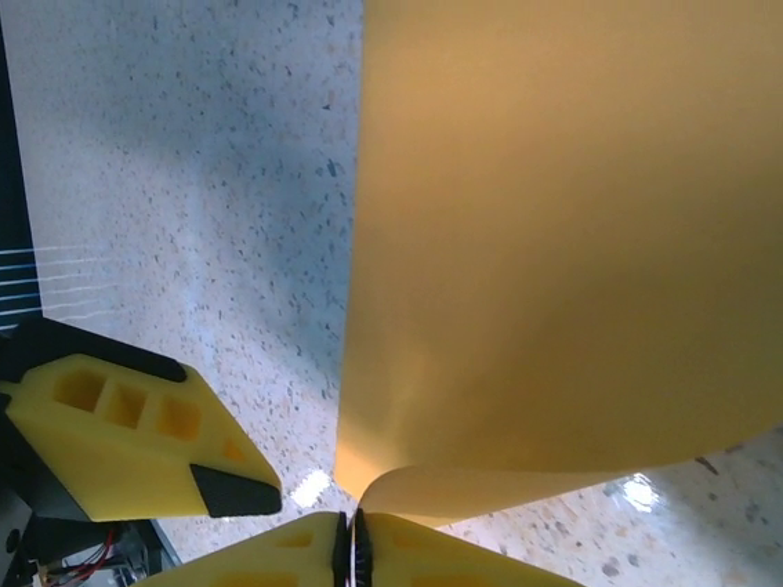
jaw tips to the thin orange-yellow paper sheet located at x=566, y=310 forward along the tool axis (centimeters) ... 2.1
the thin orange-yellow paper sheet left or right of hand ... right
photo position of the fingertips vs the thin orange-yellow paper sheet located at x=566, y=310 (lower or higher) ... lower
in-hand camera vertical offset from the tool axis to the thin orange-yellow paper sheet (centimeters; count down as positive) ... -3.4
